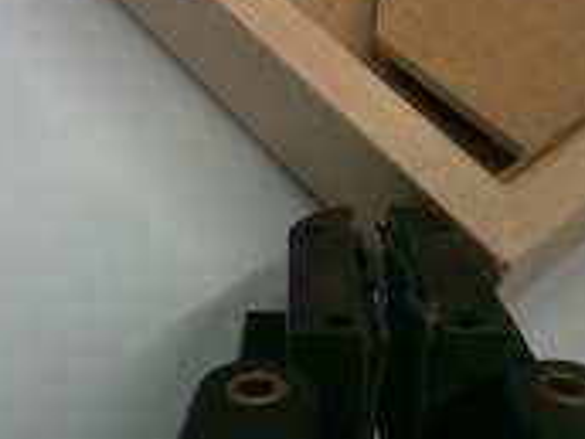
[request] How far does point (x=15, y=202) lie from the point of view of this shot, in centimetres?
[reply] 13.2cm
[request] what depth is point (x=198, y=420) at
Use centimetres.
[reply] 6.2cm
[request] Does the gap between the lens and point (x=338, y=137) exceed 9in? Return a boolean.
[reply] False
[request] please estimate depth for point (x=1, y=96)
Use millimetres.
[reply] 145mm
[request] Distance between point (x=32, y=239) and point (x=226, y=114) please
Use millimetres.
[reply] 43mm
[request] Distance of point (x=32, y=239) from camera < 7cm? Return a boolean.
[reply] False
